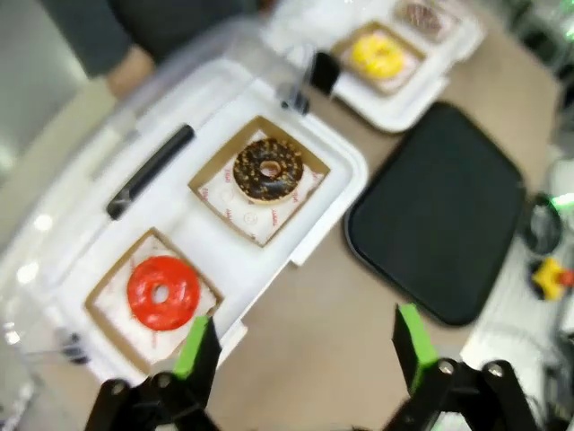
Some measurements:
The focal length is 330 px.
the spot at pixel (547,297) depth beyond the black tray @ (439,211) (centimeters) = 9.3
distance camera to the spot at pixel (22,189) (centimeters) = 62.1
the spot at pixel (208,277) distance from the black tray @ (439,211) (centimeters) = 35.4
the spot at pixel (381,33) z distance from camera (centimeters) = 52.8
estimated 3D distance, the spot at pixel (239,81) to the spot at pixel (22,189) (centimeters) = 71.5
